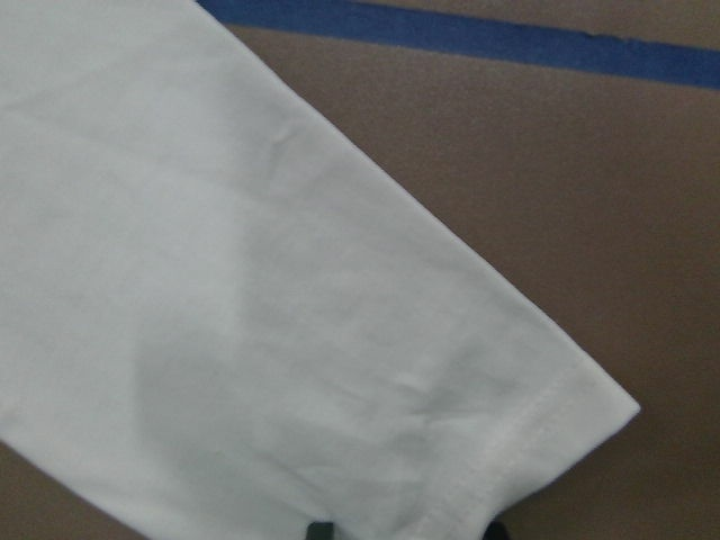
Input: is pixel (171, 390) closer than 4 inches to the camera
Yes or no?
Output: No
Input: How far is pixel (263, 483) from me, looking through this camera (inches)? No need to be exact. Digits only.
Output: 6
Input: How far off is pixel (387, 113) from pixel (227, 459) (inches)? No need to be exact. Digits only.
Output: 4
Input: What depth does the camera see pixel (432, 357) at (inches)? No need to be exact. Digits only.
Output: 6
Input: Pixel (432, 357) and pixel (447, 100): distance (inches)? No need to be exact. Digits only.
Output: 3
